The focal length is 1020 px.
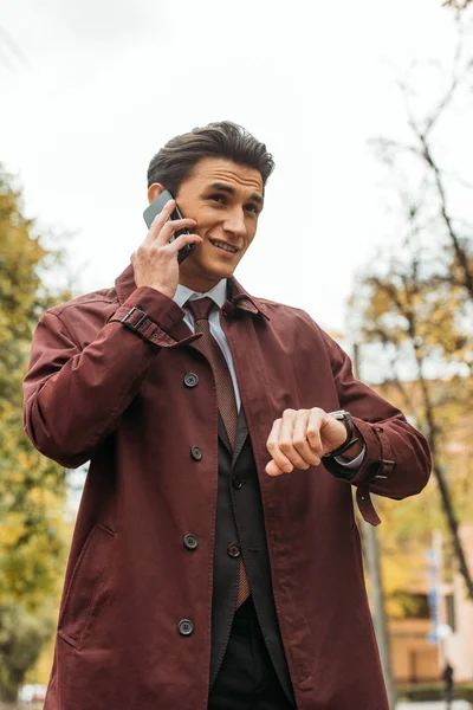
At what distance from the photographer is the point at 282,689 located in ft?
8.03

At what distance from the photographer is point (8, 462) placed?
14.2 m

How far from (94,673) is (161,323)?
0.85 metres

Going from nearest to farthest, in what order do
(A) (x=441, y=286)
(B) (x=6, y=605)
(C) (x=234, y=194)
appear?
(C) (x=234, y=194)
(A) (x=441, y=286)
(B) (x=6, y=605)

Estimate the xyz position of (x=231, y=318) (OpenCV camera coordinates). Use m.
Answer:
(-0.02, -0.10, 2.93)

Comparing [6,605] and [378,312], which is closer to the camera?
[378,312]

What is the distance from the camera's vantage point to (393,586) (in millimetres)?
30781

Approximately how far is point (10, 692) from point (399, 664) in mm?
29010

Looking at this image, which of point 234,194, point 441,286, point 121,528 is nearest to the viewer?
point 121,528

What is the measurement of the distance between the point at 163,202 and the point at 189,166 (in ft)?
0.48

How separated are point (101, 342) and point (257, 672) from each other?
34.4 inches

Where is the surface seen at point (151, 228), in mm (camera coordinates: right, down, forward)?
(-230, -343, 2770)

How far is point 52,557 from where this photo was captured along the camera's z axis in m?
16.7

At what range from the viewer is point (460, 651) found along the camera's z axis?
5066cm

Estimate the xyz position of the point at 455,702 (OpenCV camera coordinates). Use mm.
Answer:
(8994, 14230, 41719)

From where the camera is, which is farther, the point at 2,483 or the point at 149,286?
the point at 2,483

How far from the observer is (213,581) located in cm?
244

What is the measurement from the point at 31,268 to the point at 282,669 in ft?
36.6

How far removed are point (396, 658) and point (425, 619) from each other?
3.41 meters

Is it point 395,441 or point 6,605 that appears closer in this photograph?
point 395,441

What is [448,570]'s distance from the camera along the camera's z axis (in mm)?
33812

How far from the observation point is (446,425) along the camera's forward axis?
18234 mm

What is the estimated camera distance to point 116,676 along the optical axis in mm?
2316
